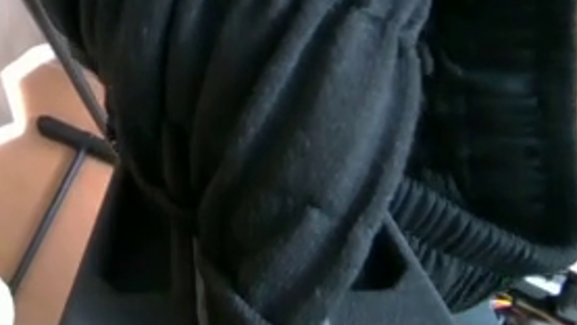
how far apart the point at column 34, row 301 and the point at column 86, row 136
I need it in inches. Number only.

14

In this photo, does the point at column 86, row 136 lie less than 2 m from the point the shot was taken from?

Yes

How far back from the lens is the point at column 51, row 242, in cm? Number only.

134

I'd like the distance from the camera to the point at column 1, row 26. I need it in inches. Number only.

49

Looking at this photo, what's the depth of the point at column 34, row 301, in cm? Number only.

130

